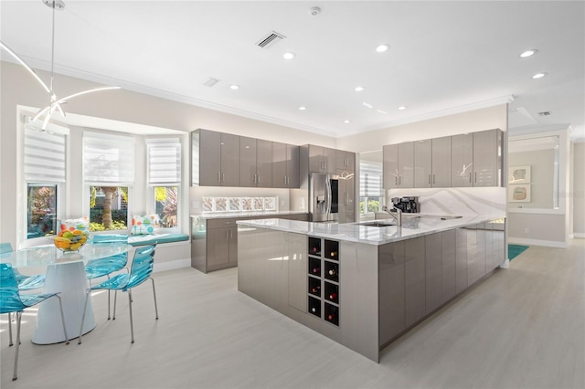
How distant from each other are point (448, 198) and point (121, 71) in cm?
568

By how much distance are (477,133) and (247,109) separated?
13.2 feet

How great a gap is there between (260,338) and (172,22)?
9.91ft

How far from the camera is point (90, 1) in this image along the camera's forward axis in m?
2.40

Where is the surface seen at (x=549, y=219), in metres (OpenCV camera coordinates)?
(6.21, 0.61, 6.85)

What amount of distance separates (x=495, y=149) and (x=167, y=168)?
5.41 meters

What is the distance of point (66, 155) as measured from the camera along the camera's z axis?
4211 millimetres

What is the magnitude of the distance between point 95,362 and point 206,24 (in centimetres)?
302

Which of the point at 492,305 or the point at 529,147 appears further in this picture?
the point at 529,147

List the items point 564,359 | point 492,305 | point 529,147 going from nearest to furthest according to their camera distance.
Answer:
1. point 564,359
2. point 492,305
3. point 529,147

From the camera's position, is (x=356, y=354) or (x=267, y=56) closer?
(x=356, y=354)

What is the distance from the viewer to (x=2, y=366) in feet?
6.61

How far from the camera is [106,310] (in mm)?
3002

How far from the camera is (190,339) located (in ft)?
7.95

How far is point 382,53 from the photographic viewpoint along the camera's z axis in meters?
3.28

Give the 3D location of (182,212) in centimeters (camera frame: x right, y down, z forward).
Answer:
(-194, 31, 500)

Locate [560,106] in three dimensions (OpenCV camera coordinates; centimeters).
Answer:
(492, -162, 521)

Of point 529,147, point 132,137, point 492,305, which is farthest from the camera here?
point 529,147

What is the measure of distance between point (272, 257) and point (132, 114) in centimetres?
313

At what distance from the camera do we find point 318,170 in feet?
20.0

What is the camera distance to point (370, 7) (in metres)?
2.48

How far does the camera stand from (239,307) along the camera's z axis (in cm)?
310

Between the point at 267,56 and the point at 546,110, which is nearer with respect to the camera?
the point at 267,56
